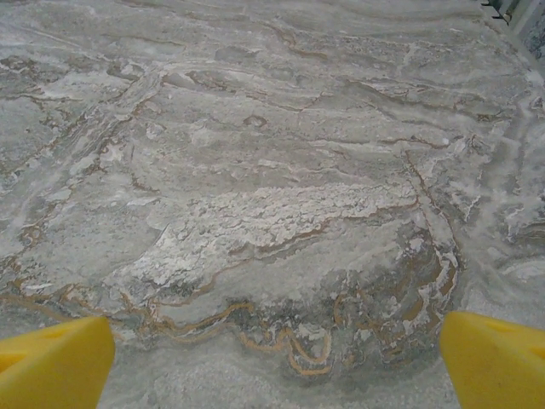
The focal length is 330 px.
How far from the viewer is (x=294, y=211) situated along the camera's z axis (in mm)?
175

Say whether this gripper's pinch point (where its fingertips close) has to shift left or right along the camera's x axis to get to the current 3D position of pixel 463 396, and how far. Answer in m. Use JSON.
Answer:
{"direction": "right", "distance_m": 0.048}

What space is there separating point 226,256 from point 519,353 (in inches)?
4.59

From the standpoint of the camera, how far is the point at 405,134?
215mm

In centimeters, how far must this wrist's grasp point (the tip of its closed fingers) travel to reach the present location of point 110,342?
4.8

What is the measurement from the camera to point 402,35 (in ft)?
0.948

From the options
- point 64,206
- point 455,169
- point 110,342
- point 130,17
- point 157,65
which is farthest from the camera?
point 130,17

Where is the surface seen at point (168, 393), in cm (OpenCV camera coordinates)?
(-4.0, 7.1, 12.4)

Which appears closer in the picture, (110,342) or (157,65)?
(110,342)

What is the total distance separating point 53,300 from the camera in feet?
0.462

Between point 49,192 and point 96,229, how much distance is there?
3.7cm

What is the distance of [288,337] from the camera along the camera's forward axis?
0.139 m

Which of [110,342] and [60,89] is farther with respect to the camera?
[60,89]

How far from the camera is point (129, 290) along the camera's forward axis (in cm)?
14.6

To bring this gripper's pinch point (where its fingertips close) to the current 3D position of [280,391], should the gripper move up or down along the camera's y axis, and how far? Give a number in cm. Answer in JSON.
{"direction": "down", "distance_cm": 3.6}

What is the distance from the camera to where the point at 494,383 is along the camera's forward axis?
74 millimetres

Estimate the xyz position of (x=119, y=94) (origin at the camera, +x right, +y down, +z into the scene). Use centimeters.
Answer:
(-10.2, -7.4, 21.9)

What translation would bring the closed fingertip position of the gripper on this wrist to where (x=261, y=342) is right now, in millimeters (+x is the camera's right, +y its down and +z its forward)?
(-6, 22, 44)

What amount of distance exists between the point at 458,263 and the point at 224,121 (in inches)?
6.10

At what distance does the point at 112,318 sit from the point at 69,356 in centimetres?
6.9

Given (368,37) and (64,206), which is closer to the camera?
(64,206)

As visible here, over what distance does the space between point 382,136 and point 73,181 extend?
0.183 metres

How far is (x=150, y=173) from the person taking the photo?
0.601 ft

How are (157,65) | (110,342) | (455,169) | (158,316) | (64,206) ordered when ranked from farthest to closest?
(157,65) > (455,169) > (64,206) > (158,316) > (110,342)

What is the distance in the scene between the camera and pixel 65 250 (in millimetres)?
154

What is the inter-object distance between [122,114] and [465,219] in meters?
0.212

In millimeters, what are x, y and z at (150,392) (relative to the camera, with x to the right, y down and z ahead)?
(-46, 71, 124)
